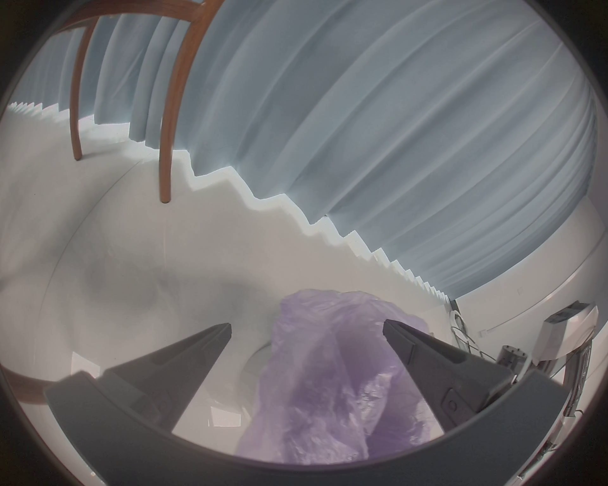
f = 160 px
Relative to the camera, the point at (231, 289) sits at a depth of 33 centimeters.
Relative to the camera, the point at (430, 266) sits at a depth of 96 centimeters.
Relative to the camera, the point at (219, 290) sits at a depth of 31 centimeters.
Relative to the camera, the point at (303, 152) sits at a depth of 42 centimeters.
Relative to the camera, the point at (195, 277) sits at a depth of 29 centimeters.
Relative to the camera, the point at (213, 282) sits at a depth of 31 centimeters.
